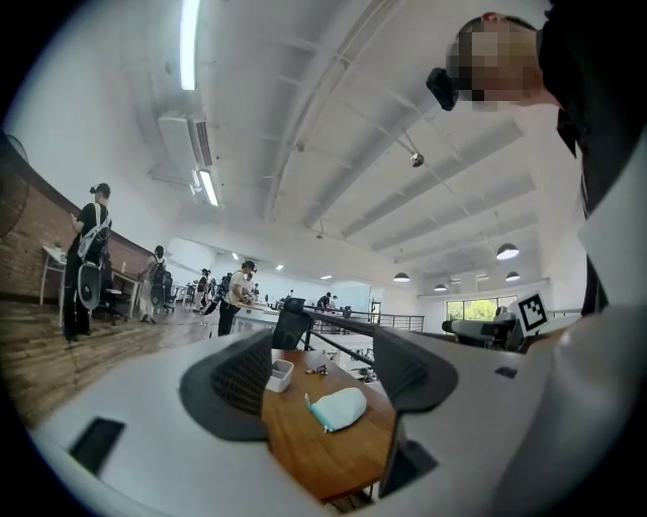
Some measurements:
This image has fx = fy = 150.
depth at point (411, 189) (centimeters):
301
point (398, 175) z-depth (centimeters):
273
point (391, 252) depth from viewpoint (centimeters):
565
